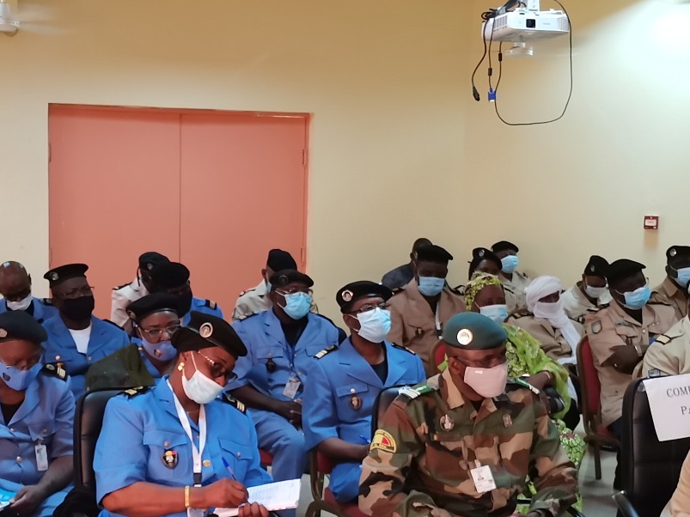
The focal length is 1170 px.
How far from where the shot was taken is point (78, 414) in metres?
3.94

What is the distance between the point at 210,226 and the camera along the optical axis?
31.8 ft

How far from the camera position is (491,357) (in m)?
3.81

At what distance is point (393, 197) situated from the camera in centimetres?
1014

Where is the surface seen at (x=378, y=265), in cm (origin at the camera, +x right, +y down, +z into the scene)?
(28, 8, 1015)

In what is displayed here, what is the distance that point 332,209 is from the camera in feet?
32.6

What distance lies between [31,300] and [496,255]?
13.2 feet

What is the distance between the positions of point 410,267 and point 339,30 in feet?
7.66

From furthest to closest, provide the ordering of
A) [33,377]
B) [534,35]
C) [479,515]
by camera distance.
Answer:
1. [534,35]
2. [33,377]
3. [479,515]

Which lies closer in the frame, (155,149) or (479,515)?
(479,515)

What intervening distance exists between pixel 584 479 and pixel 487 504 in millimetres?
3818

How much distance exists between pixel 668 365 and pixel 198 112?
4799 mm

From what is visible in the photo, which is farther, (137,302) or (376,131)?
(376,131)

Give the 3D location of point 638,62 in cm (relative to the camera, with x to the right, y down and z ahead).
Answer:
(225, -148, 943)

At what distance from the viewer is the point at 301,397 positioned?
5604 millimetres

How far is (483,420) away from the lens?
12.9 feet

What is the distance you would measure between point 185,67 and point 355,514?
18.2 feet

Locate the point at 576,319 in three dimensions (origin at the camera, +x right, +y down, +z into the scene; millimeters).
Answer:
(1650, 454, 8516)

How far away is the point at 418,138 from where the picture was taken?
33.4 ft

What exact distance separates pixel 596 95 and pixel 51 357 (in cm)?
562

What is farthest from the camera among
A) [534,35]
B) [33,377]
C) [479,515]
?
[534,35]

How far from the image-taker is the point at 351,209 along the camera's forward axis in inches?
394
